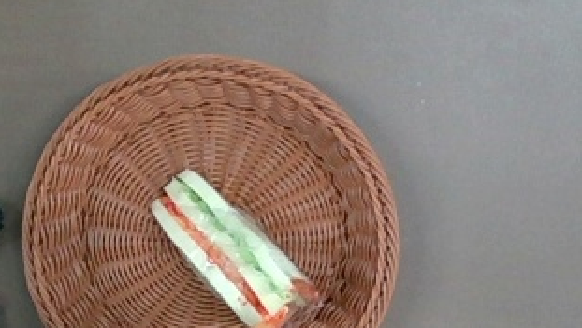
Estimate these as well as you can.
Which item needs only a narrow doorway for the arm to carry it through, the sandwich or the woven basket at pixel (122, 304)? Format: JSON
Answer:
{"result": "the sandwich"}
If you could just squeeze the woven basket at pixel (122, 304) through an opening, would the sandwich make it through that same opening? Format: JSON
Answer:
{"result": "yes"}
